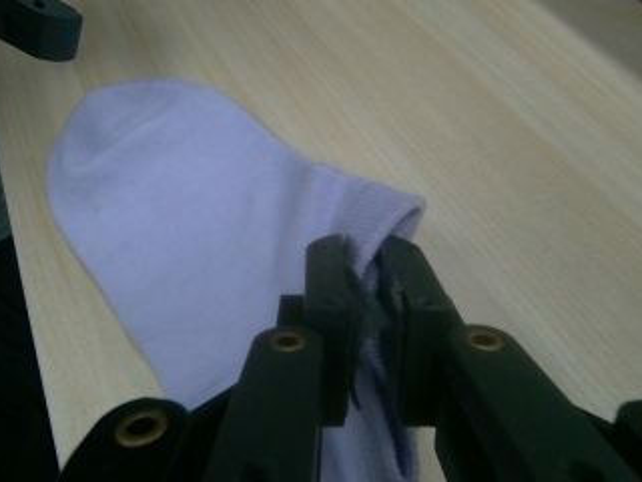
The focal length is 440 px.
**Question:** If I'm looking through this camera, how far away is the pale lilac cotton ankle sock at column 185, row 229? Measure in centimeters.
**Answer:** 15.9

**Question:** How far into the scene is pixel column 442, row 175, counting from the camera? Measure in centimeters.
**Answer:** 15.5

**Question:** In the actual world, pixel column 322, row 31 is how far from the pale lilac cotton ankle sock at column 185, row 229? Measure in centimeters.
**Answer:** 10.9

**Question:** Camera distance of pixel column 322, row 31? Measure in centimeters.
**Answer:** 19.5

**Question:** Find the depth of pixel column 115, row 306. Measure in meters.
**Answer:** 0.150

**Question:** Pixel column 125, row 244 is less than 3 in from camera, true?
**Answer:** No.

